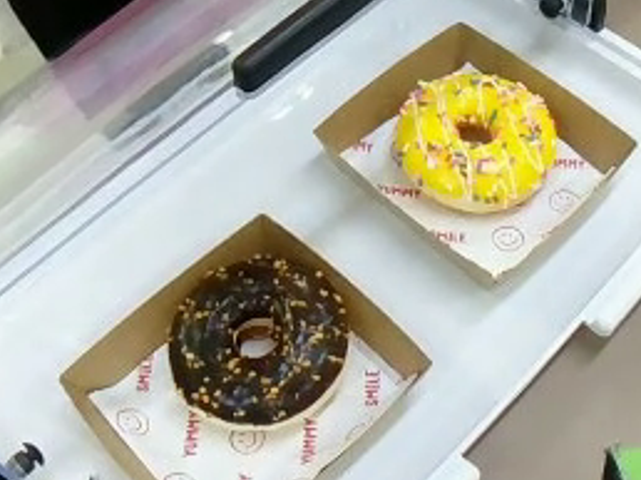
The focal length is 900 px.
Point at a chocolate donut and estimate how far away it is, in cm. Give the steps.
Position in the image: (259, 299)
Endpoints: (175, 313), (342, 369)
Size in the image = √((342 - 175)² + (369 - 313)²) = 176 px
Actual size ≈ 9.3 cm
Distance = focal length × actual size / size in the image = 900 × 9.3 / 176 = 47.6 cm
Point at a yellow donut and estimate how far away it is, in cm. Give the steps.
Position in the image: (473, 138)
Endpoints: (396, 141), (555, 141)
Size in the image = 555 - 396 = 159 px
Actual size ≈ 9.4 cm
Distance = focal length × actual size / size in the image = 900 × 9.4 / 159 = 53.2 cm
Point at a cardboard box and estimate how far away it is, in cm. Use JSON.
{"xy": [458, 48], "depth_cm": 56.2}
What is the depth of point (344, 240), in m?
0.506
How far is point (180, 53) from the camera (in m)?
0.346
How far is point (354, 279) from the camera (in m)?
0.493
